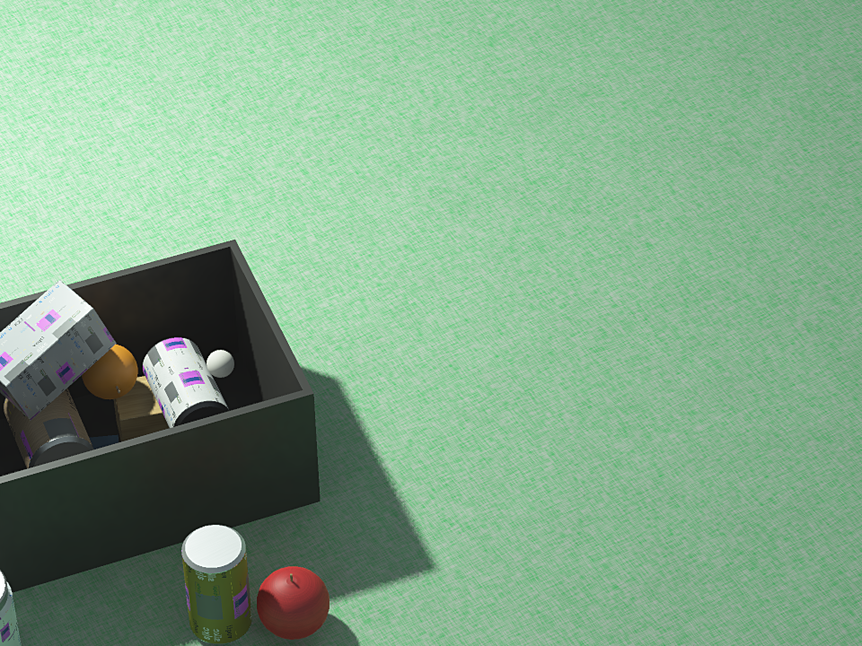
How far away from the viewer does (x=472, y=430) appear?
3.292 metres

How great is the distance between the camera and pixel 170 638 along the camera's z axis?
3082 mm

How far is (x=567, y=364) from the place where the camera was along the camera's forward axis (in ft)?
11.036

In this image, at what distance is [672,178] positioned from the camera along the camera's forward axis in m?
3.592

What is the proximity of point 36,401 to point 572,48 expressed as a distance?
38.38 inches

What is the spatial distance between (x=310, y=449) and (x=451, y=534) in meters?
0.180

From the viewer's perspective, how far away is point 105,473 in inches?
120.51

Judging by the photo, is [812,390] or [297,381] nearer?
[297,381]

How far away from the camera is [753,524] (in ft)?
10.449

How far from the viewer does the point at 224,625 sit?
3.049 metres

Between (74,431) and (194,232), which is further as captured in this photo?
(194,232)

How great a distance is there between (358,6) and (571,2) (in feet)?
0.916

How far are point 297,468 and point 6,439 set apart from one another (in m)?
0.354

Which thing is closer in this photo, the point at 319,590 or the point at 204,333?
the point at 319,590

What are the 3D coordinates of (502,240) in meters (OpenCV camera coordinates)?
(0.086, -0.100, 3.516)

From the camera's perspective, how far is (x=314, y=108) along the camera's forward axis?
145.52 inches

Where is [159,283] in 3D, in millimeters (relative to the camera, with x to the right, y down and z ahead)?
(-302, -43, 3262)
